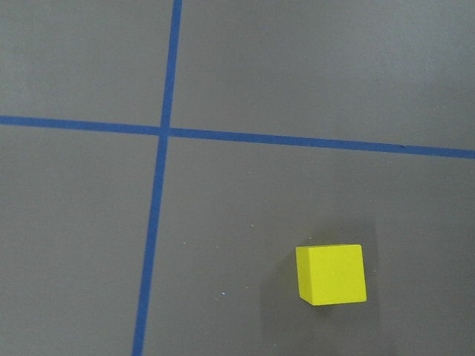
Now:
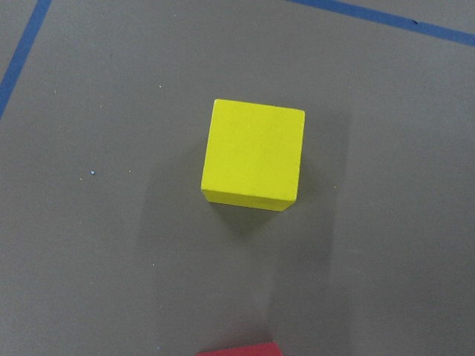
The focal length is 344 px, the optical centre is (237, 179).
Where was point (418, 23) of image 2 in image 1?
[405, 147]
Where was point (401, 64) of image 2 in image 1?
[400, 178]
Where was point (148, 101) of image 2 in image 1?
[245, 236]
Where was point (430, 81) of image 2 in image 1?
[419, 186]
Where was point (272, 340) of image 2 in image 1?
out of view
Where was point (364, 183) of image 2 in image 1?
[391, 265]
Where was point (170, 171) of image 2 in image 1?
[270, 282]
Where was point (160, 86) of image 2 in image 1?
[250, 223]
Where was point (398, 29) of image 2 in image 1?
[394, 153]
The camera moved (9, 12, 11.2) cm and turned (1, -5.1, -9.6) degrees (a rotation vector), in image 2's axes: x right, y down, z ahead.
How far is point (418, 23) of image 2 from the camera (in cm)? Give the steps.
In image 1: (405, 147)
Lens distortion: small
With the camera's turn undone = (405, 147) rotated by (-1, 5.1, 9.6) degrees = (447, 184)
Disparity in y = 184 - 23 = 161 px
Pixels from centre = 184 - 179 = 5 px
Depth = (focal length * move down - pixels from centre * move ahead) / disparity = (344 * 12 - 5 * 11.2) / 161 = (4128 - 56) / 161 = 4072 / 161 = 25.3 cm
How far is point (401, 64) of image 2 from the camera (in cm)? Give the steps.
In image 1: (400, 178)
Lens distortion: small
With the camera's turn undone = (400, 178) rotated by (-1, 5.1, 9.6) degrees = (436, 215)
Disparity in y = 215 - 64 = 151 px
Pixels from centre = 215 - 179 = 36 px
Depth = (focal length * move down - pixels from centre * move ahead) / disparity = (344 * 12 - 36 * 11.2) / 151 = (4128 - 403.2) / 151 = 3724.8 / 151 = 24.7 cm
